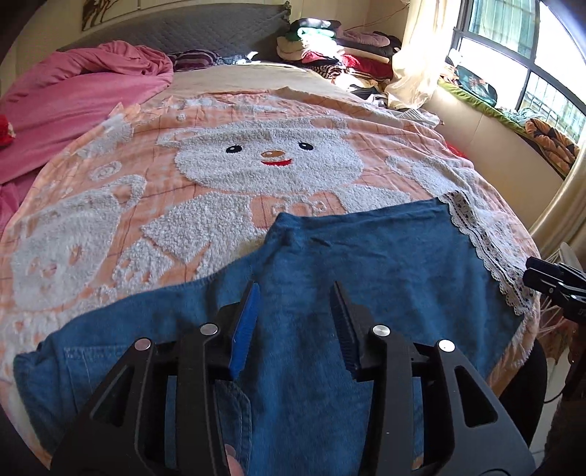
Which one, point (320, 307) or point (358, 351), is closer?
point (358, 351)

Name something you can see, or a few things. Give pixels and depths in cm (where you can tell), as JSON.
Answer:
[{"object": "blue denim pants", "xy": [348, 264], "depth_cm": 18.7}, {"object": "back pocket", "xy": [95, 370]}, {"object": "pink duvet", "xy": [73, 92]}]

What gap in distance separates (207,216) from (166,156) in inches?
6.35

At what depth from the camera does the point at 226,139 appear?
0.333m

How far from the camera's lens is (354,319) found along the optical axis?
8.2 cm

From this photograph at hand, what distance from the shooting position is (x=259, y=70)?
1025 millimetres

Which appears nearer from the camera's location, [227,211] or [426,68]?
[227,211]

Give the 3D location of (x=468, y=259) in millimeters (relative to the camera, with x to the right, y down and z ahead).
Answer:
(208, 30, 207)

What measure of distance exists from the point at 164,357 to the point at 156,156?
33.2cm

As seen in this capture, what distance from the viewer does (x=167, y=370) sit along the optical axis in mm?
61

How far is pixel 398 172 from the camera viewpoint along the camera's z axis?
337mm

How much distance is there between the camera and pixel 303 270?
0.578 ft

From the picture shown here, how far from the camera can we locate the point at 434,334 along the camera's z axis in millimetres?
151

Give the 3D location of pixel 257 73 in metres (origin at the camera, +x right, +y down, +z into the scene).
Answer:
(-0.178, -0.825, 0.937)

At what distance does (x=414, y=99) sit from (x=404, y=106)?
16.3 cm

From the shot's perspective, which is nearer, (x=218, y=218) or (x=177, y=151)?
(x=218, y=218)

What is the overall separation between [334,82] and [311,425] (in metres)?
1.781

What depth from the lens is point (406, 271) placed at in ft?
0.623
